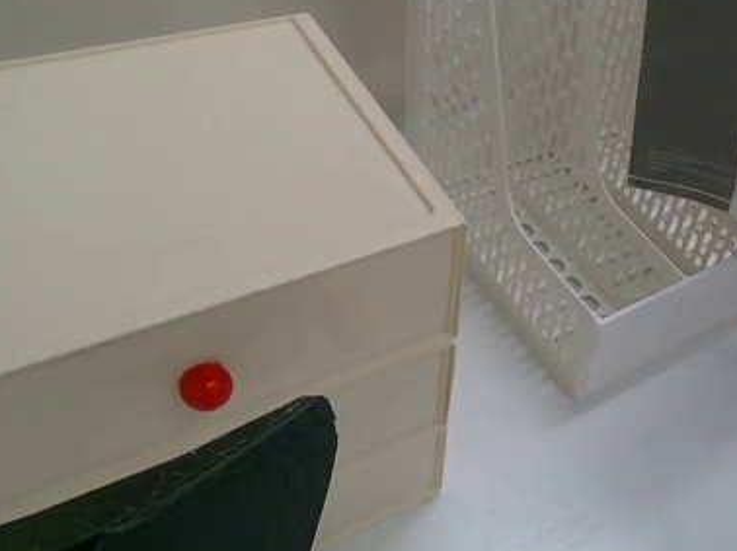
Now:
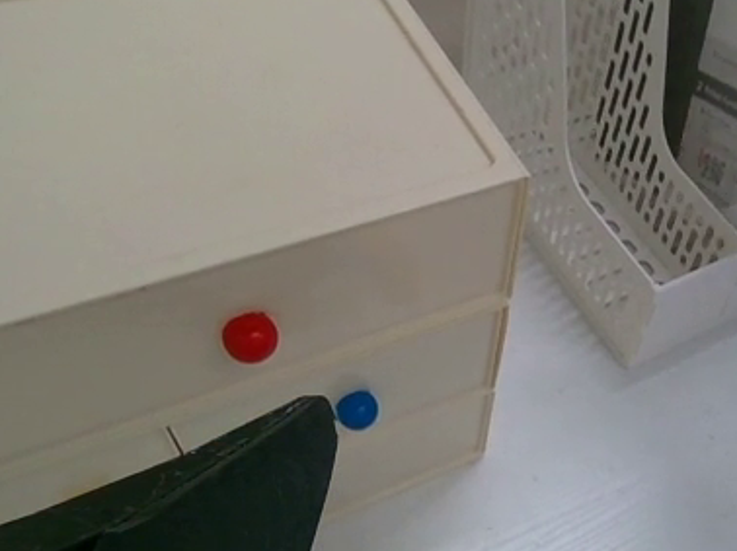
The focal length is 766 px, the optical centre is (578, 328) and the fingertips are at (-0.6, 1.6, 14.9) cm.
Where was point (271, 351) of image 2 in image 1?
[227, 398]
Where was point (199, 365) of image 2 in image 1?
[157, 414]
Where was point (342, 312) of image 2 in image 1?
[294, 358]
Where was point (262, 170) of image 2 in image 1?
[213, 227]
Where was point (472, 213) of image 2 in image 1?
[414, 259]
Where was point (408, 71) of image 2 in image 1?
[349, 130]
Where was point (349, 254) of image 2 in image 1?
[301, 302]
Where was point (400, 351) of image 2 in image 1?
[352, 393]
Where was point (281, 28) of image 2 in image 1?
[227, 94]
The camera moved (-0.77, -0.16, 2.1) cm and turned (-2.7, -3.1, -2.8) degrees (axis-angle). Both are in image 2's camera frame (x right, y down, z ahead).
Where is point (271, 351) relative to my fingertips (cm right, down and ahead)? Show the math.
Same point in image 1: (227, 398)
Lens distortion: small
Without the rotation = (227, 398) rotated by (2.7, 3.1, 2.8) degrees = (275, 345)
Parallax in y = 345 - 351 = -6 px, too small to triangulate
Depth: about 28.0 cm
Right of the camera = (x - centre x) * depth / focal length = (271 - 578) * 28.0 / 766 = -11.2 cm
Down from the camera = (y - centre y) * depth / focal length = (351 - 328) * 28.0 / 766 = 0.8 cm
Offset = (right, down, depth) - fingertips = (-11.2, 0.8, 28.0) - (-0.6, 1.6, 14.9) = (-10.6, -0.8, 13.1) cm
Between the fingers? no
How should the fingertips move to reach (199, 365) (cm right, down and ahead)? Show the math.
Same point in image 1: (157, 414)
Lens distortion: small
Without the rotation = (157, 414) rotated by (2.7, 3.1, 2.8) degrees = (208, 357)
Parallax in x = 208 - 199 = 9 px, too small to triangulate
Depth: about 28.1 cm
Right of the camera = (x - centre x) * depth / focal length = (199 - 578) * 28.1 / 766 = -13.9 cm
Down from the camera = (y - centre y) * depth / focal length = (365 - 328) * 28.1 / 766 = 1.4 cm
Offset = (right, down, depth) - fingertips = (-13.9, 1.4, 28.1) - (-0.6, 1.6, 14.9) = (-13.3, -0.2, 13.2) cm
Between the fingers? no
